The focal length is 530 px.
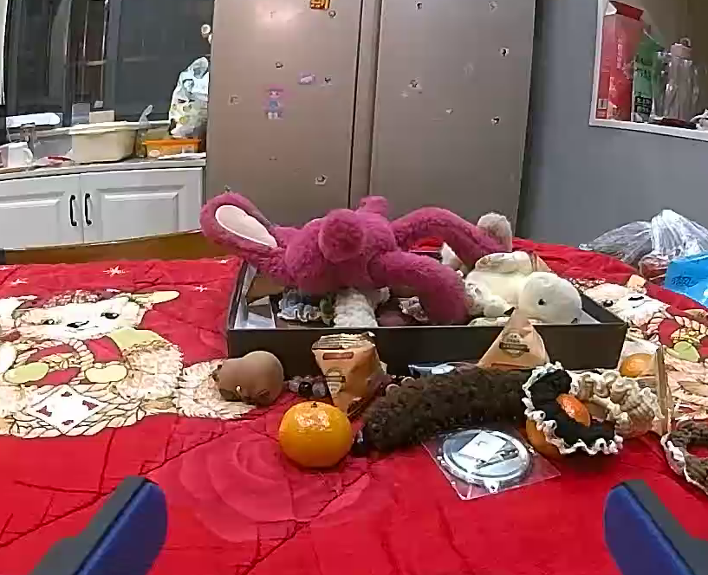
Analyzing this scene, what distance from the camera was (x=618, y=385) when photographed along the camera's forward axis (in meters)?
0.295

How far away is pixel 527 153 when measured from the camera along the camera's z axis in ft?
5.127

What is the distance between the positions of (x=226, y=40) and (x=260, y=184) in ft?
1.324

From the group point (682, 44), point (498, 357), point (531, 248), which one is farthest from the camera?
point (682, 44)

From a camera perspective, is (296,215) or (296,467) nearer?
(296,467)

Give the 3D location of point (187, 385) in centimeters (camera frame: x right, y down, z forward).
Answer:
(-11.6, 6.7, 35.1)

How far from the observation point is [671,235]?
70.1 cm

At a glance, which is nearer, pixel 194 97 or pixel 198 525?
pixel 198 525

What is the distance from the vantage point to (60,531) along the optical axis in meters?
0.206

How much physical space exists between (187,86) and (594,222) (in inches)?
56.43

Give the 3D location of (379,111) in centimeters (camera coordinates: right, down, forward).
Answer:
(6.4, -47.6, 138.1)

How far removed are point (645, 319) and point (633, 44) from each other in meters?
0.971

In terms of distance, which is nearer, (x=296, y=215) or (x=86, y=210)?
(x=296, y=215)

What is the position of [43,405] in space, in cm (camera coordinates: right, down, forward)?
(-20.8, 7.5, 30.6)

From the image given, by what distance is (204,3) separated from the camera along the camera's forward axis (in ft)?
6.346

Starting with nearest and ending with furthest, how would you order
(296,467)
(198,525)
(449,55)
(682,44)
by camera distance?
(198,525) → (296,467) → (682,44) → (449,55)

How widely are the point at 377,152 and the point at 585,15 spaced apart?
0.705 m

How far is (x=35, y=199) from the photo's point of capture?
1626 mm

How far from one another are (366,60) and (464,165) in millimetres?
408

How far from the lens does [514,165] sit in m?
1.488

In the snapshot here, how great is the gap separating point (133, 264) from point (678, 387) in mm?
595

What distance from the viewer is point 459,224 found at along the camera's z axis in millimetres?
471

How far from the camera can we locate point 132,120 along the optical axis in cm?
198.1
